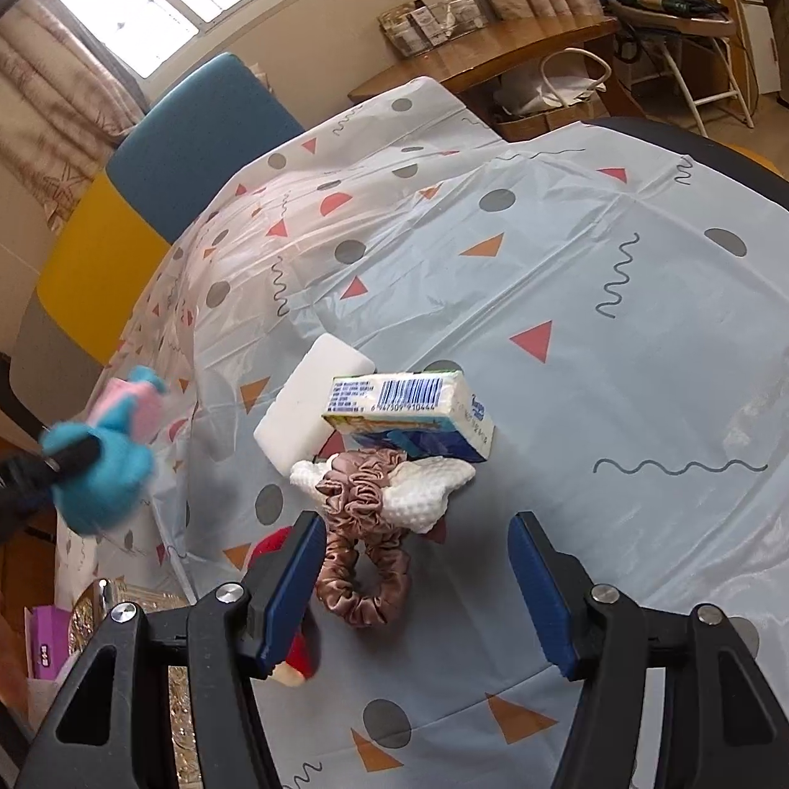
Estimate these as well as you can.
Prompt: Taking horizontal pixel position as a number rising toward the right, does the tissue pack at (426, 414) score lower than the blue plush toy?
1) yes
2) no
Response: 2) no

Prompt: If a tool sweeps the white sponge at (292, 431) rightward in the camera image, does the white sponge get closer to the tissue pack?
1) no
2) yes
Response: 2) yes

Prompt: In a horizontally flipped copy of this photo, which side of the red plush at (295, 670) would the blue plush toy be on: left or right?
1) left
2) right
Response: 2) right

